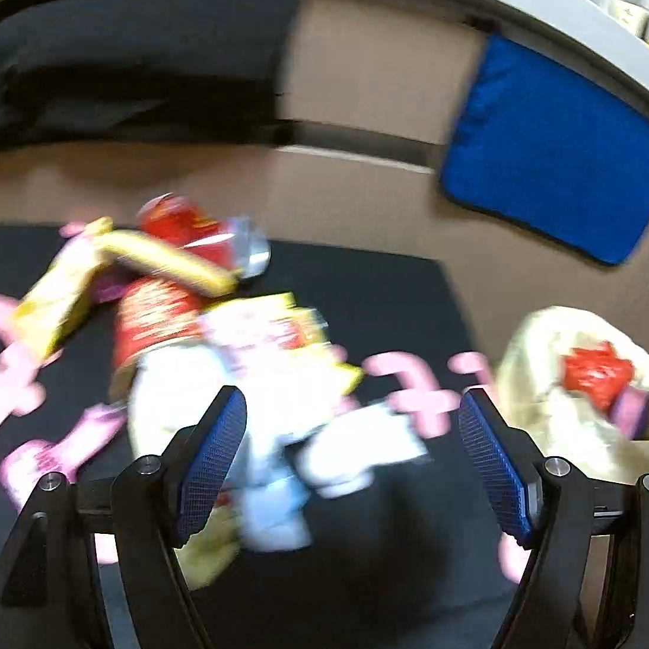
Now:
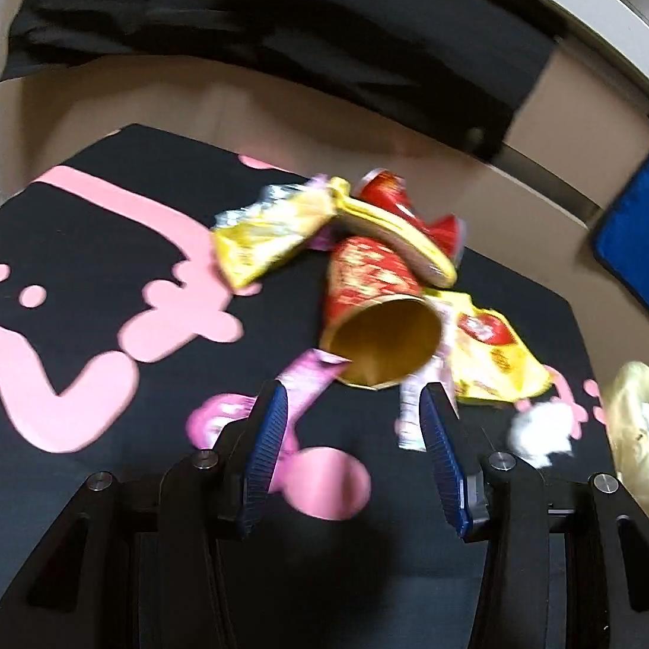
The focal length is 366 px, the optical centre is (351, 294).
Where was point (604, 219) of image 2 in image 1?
[448, 157]
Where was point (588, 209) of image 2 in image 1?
[431, 152]
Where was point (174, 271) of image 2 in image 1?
[0, 358]
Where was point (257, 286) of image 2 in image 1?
[58, 352]
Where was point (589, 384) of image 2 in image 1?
[460, 359]
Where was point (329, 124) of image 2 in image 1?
[123, 169]
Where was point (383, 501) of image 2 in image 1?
hidden
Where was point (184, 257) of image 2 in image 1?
[6, 343]
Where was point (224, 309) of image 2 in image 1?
[31, 383]
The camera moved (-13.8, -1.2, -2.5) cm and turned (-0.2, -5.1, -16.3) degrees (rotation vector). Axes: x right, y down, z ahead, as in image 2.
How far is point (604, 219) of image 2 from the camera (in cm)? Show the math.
Match in image 1: (448, 157)
Lens distortion: too large to triangulate
Depth by eye ≈ 34.7 cm
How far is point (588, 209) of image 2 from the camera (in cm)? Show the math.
Match in image 1: (431, 152)
Lens distortion: too large to triangulate
Depth by eye ≈ 35.4 cm
